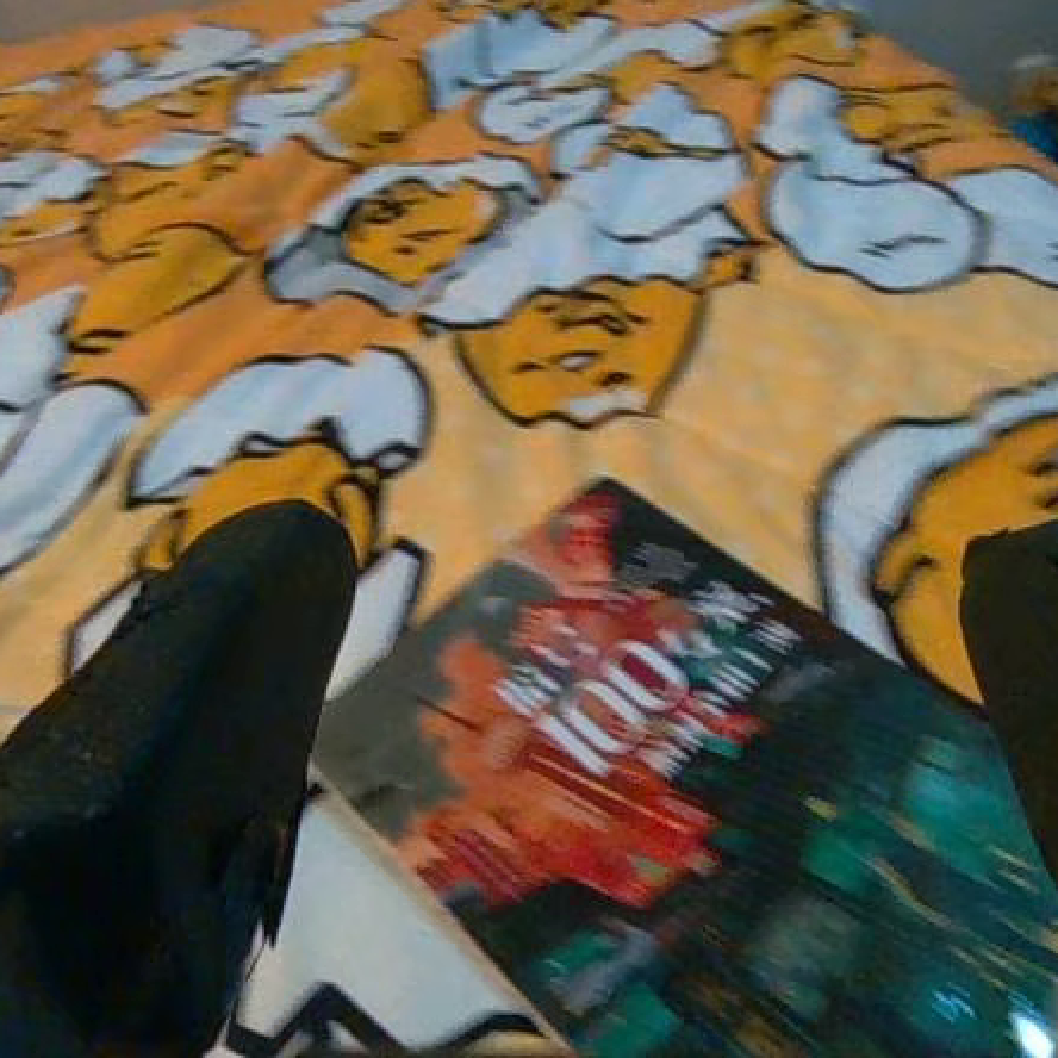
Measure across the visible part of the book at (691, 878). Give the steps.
Physical size ≈ 14.0 cm
Edges: (544, 1013), (913, 675)
Apparent size = sqrt((913 - 544)^2 + (1013 - 675)^2) = 500 px
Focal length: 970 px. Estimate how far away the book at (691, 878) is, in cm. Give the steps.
Depth = focal length * physical size / apparent size = 970 * 14.0 / 500 = 27.2 cm
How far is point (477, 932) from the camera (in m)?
0.250
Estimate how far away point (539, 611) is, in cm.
31.2
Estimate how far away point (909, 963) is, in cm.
23.8
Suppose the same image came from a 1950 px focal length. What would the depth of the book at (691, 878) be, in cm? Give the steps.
Depth = focal length * physical size / apparent size = 1950 * 14.0 / 500 = 54.6 cm
